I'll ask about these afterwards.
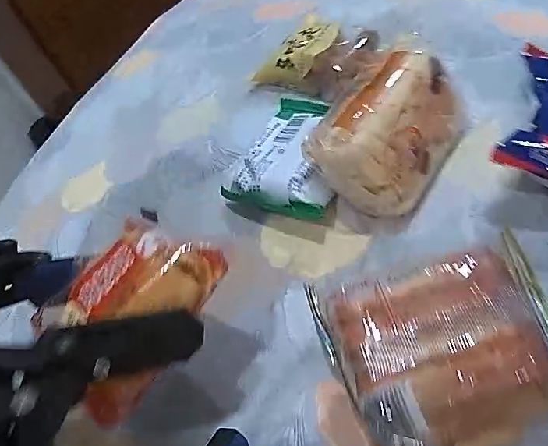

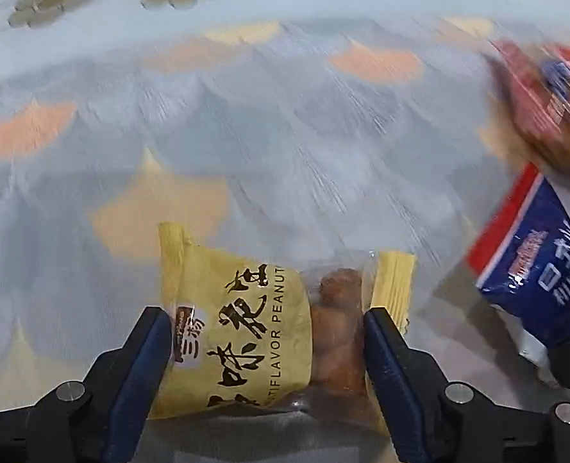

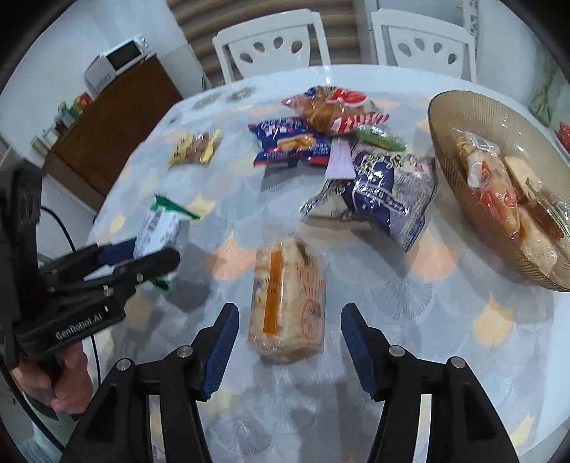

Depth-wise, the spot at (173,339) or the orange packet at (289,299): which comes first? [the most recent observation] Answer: The orange packet at (289,299)
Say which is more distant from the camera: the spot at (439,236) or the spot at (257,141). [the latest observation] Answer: The spot at (257,141)
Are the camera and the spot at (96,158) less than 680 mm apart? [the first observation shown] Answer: Yes
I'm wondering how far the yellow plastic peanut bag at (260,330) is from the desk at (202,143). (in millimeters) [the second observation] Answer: 98 mm
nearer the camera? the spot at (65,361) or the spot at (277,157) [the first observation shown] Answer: The spot at (65,361)
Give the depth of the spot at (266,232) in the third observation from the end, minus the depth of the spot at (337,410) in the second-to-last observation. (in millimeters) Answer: 115 mm
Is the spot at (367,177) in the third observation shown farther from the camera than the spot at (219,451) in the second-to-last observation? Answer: Yes
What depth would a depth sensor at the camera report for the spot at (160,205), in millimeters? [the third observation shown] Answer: 171 mm
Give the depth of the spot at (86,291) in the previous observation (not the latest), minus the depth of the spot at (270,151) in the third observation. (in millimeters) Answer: -85 mm
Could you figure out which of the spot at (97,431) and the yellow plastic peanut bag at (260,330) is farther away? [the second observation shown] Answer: The yellow plastic peanut bag at (260,330)
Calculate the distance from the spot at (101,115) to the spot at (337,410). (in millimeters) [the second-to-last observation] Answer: 166 mm
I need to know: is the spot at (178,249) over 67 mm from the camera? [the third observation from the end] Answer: Yes
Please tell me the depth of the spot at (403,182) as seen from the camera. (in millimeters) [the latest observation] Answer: 152 mm
